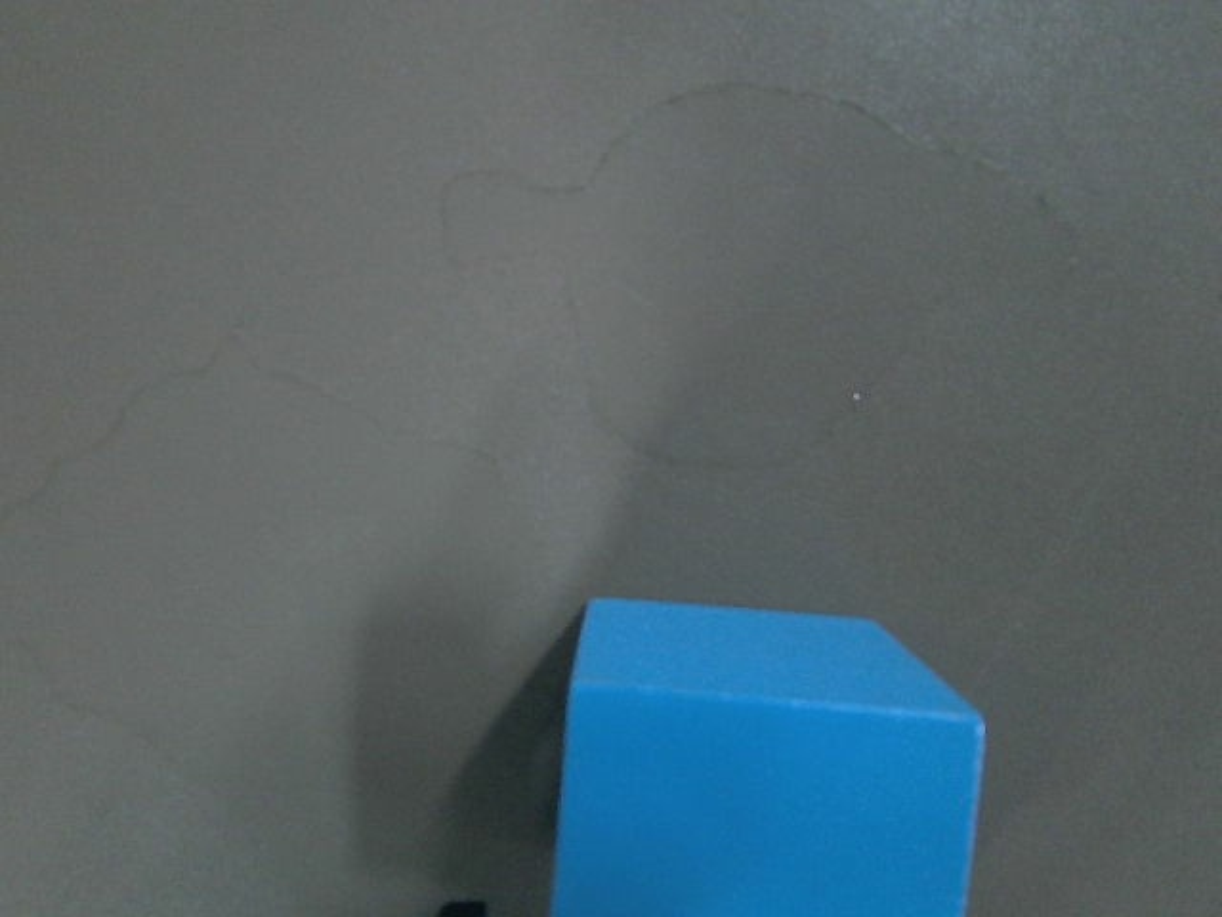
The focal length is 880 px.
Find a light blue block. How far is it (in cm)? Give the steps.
Position in the image: (770, 763)
Endpoints: (566, 756), (977, 786)
Apparent size = √((977 − 566)² + (786 − 756)²) = 412 px
Physical size ≈ 4.9 cm
Depth = focal length × physical size / apparent size = 880 × 4.9 / 412 = 10.5 cm
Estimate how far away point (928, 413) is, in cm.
15.6
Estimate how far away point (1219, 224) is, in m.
0.15
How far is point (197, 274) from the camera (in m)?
0.16
